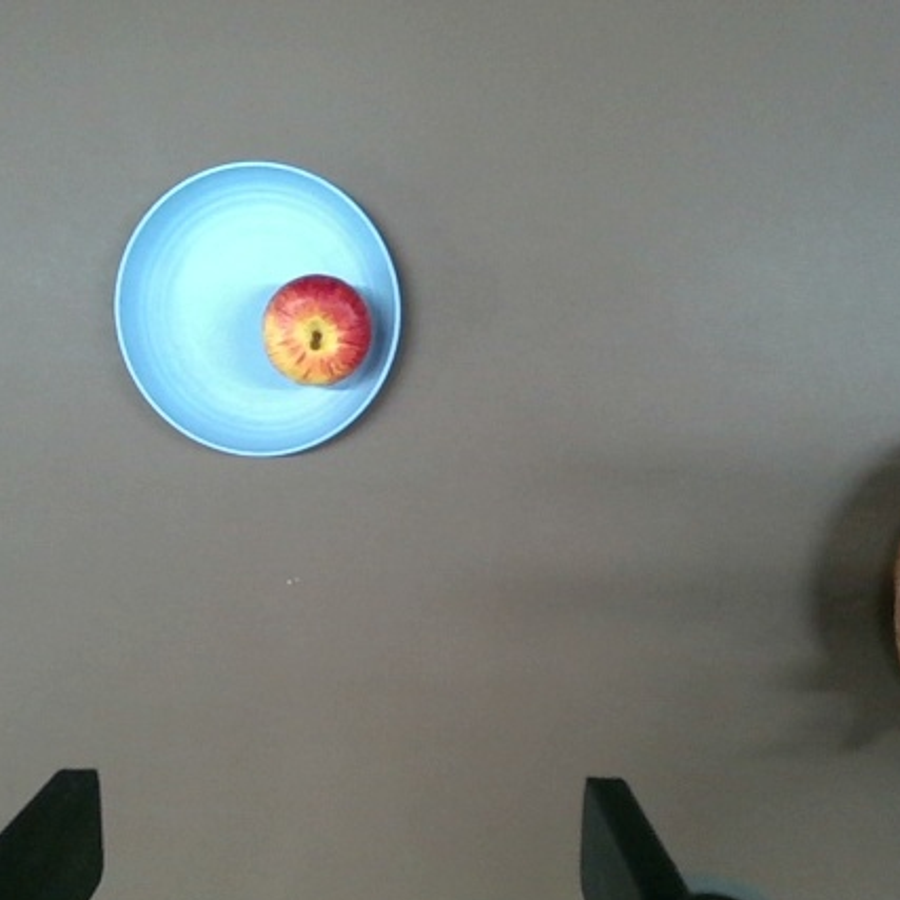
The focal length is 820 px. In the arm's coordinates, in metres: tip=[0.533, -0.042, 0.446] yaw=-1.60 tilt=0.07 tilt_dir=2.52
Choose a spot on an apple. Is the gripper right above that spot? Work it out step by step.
Apple: pixel (315, 325)
Spot straight below the gripper: (403, 512)
Offset right in the picture ≈ -0.052 m
Offset up in the picture ≈ 0.131 m
Picture right, in the arm's axes = (cos(yaw), sin(yaw)) = (cos(-1.60), sin(-1.60)) = (-0.029, -1.000)
Picture up, in the arm's axes = (-sin(yaw), cos(yaw)) = (1.000, -0.029)
Move = offset right * picture right + offset up * picture up = -0.052 * (-0.029, -1.000) + 0.131 * (1.000, -0.029) = (0.133, 0.048) m
Target = tip + move = (0.533, -0.042) + (0.133, 0.048) = (0.666, 0.006) m
Length of the move = sqrt(0.133^2 + 0.048^2) = 0.141 m
Lined up (within 0.02 m)? 0.141 >= 0.02, so no
